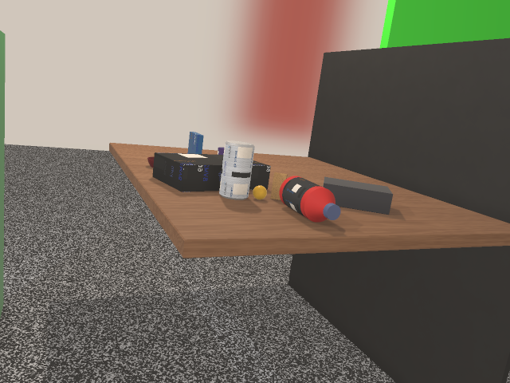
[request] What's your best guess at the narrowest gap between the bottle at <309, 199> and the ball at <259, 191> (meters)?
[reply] About 0.044m.
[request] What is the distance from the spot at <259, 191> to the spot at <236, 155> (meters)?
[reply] About 0.099m.
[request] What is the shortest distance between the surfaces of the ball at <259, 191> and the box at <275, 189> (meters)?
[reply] About 0.020m.
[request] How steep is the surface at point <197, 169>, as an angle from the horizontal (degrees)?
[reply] About 89 degrees.
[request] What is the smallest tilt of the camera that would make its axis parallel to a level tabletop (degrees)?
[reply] About 12 degrees.
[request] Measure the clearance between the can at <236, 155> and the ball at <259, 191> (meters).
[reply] About 0.008m.
